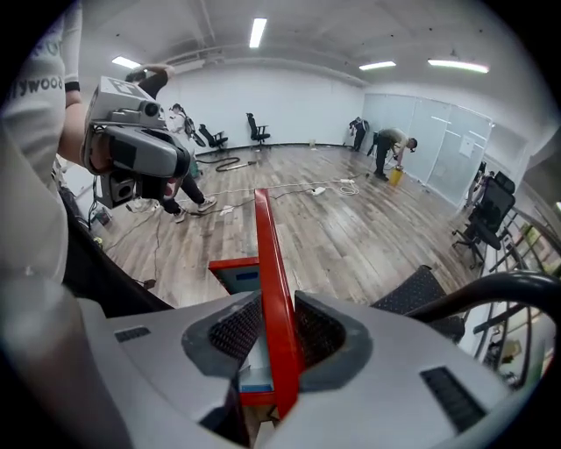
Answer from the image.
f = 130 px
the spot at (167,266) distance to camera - 0.89 meters
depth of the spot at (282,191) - 1.72 meters
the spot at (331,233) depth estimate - 1.15 meters
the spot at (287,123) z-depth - 3.83 meters
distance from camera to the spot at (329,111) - 3.69 meters
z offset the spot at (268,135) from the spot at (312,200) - 2.18 meters
